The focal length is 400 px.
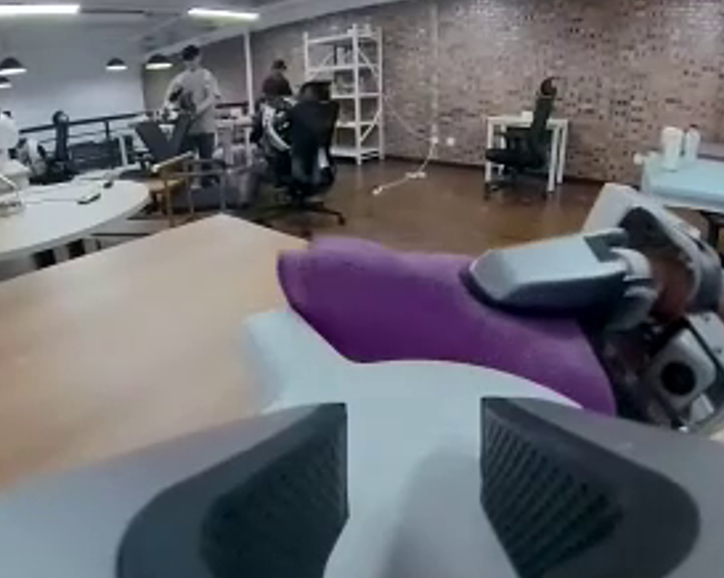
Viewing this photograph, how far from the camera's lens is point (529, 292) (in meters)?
0.155

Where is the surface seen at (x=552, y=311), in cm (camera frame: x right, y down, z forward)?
(7.8, 1.1, 16.0)

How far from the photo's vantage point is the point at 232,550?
0.241 feet

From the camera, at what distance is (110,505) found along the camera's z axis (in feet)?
0.214

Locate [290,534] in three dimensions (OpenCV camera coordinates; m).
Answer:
(-0.016, 0.060, 0.092)

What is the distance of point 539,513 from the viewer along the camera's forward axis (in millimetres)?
95

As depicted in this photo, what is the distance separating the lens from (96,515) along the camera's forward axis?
6.2cm

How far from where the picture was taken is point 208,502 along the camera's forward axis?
0.070 metres

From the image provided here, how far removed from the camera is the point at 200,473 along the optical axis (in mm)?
77

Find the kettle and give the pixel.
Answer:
(388, 406)

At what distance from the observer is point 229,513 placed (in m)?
0.074
